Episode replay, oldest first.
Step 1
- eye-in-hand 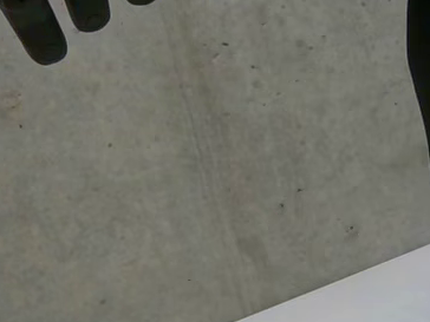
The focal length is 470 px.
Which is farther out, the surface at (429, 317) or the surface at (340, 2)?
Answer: The surface at (340, 2)
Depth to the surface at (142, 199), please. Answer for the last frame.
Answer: 69.5 centimeters
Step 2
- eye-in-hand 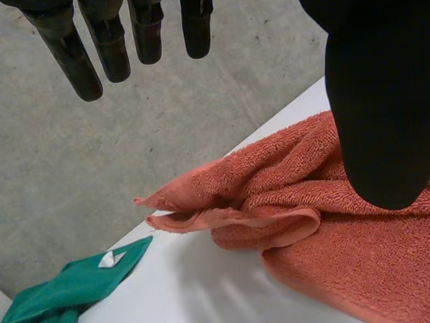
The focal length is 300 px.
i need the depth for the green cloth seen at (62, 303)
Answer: 36.8 centimeters
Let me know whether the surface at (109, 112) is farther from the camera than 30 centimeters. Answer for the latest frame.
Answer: Yes
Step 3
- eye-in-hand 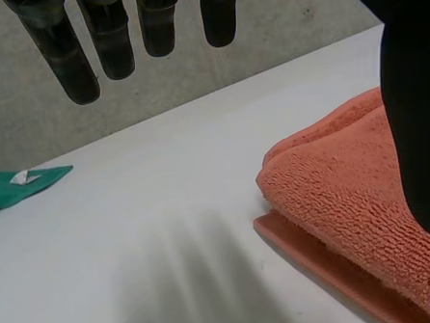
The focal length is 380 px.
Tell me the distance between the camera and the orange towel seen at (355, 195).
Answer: 20.4 centimeters
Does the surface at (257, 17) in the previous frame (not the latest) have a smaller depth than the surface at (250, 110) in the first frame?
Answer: Yes
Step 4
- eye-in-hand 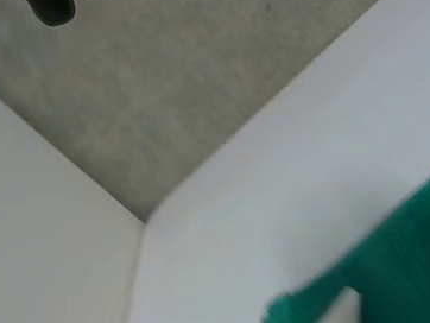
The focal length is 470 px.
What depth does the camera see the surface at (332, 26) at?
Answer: 64.6 centimeters
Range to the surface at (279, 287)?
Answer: 32.4 centimeters
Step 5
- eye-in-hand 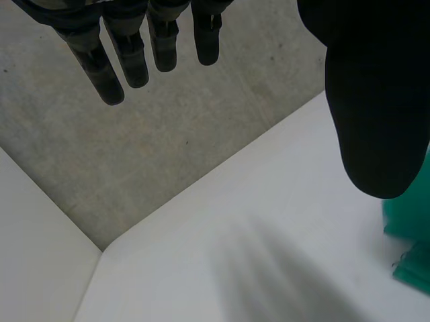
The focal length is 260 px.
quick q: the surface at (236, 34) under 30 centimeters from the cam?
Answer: No
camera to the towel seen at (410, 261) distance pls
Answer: 20.4 centimeters
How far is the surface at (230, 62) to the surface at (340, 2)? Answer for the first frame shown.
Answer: 22.8 centimeters
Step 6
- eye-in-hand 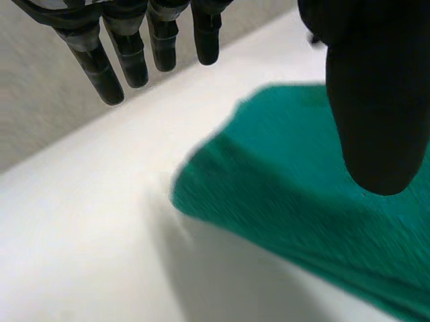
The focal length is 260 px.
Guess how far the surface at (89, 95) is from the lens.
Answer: 66.2 centimeters
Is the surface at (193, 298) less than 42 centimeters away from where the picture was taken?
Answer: Yes
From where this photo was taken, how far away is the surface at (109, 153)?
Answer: 44.1 centimeters
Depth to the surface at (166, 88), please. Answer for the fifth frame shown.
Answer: 65.4 centimeters
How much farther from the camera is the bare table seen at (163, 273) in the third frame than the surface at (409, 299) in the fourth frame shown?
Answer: 8.6 centimeters
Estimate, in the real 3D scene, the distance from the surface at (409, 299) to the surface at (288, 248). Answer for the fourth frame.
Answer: 16.5 centimeters
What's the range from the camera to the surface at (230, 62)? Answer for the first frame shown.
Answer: 73.5 centimeters
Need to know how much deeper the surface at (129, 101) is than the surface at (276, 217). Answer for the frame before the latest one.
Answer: 28.7 centimeters
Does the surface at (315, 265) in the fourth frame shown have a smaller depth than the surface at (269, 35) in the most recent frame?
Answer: Yes
